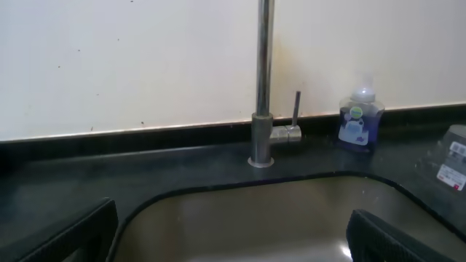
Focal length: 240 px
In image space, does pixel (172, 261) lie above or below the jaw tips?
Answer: below
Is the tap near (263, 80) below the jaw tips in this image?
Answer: no
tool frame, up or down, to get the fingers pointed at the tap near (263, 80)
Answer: down
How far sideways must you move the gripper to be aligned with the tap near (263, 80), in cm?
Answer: right: 4.2
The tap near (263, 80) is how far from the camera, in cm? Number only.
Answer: 36.7
